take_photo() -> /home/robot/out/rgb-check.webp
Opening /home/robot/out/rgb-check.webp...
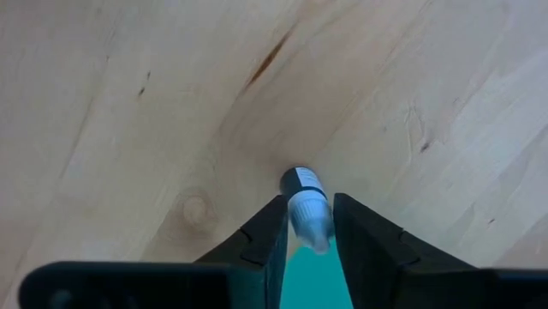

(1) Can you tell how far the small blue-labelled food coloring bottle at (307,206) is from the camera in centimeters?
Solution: 10 centimeters
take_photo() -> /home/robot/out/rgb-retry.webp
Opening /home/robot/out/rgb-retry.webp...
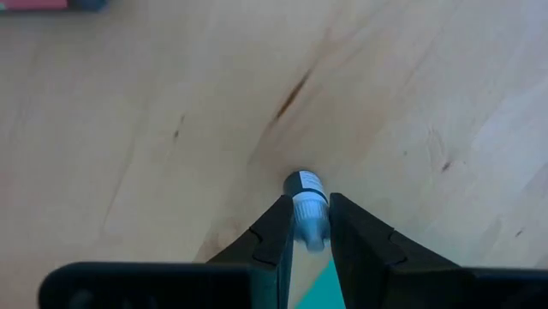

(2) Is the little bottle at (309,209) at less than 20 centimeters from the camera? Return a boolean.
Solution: true
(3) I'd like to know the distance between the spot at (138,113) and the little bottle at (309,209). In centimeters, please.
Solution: 8 centimeters
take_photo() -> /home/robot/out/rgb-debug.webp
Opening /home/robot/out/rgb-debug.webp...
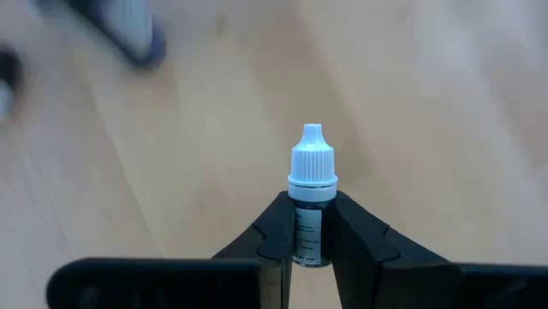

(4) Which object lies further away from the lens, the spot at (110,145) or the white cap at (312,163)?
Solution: the spot at (110,145)
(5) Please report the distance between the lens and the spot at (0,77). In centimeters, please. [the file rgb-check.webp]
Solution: 10 centimeters
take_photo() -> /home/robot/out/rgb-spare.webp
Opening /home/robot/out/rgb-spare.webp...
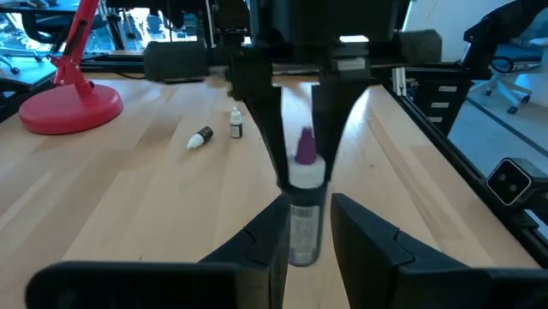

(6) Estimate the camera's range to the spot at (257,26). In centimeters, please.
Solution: 16 centimeters
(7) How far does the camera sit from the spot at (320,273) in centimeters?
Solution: 26 centimeters
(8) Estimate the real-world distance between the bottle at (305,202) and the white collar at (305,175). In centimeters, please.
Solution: 2 centimeters
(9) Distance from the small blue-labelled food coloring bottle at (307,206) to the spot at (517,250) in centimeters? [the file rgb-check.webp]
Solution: 16 centimeters
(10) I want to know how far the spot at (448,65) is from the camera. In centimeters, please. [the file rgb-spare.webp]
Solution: 70 centimeters
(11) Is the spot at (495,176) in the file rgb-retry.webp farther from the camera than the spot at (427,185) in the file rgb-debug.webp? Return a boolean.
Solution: false
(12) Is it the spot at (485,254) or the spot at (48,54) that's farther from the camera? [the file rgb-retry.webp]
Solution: the spot at (485,254)
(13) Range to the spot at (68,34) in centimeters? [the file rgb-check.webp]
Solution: 10 centimeters
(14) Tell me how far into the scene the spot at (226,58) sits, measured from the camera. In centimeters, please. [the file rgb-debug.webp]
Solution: 17 centimeters
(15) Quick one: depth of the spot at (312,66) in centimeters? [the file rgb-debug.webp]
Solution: 17 centimeters
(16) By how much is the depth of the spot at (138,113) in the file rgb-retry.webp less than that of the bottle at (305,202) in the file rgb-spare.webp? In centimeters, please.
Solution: 8 centimeters
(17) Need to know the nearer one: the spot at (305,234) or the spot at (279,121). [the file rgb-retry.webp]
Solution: the spot at (305,234)
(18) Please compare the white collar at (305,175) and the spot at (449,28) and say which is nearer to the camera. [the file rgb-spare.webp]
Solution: the white collar at (305,175)
